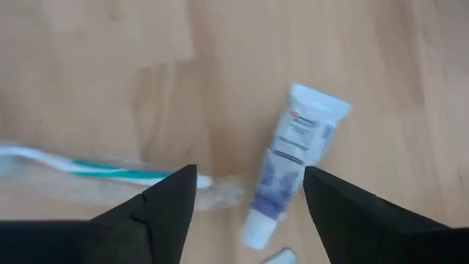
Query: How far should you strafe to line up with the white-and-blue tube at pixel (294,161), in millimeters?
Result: 24 millimeters right
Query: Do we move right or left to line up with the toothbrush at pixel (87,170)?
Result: left
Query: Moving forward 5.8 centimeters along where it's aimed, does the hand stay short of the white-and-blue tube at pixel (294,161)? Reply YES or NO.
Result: NO
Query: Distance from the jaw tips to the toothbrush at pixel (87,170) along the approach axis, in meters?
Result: 0.031 meters
